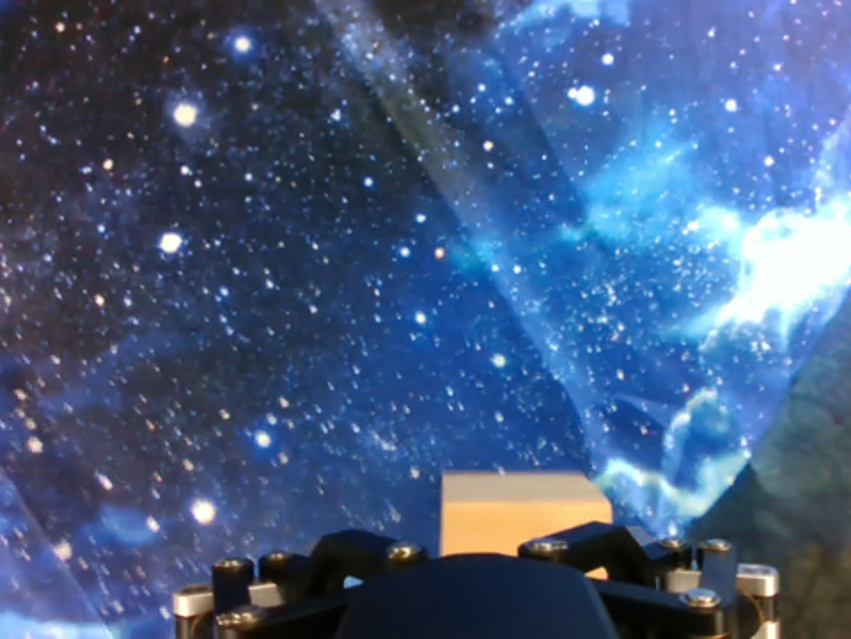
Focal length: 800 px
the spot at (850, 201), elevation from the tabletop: 0.0cm
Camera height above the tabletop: 33.6cm
